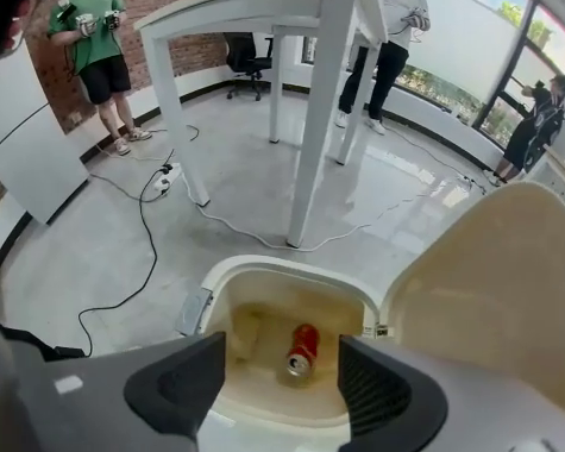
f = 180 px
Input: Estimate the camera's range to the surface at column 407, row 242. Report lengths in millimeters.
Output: 769
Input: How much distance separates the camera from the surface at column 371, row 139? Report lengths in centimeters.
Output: 140.5
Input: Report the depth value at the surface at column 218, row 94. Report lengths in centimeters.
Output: 202.1
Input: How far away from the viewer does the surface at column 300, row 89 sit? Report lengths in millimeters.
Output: 2074
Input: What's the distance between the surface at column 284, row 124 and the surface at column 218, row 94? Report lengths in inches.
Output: 53.0
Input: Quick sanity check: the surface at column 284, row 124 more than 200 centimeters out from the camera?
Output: no
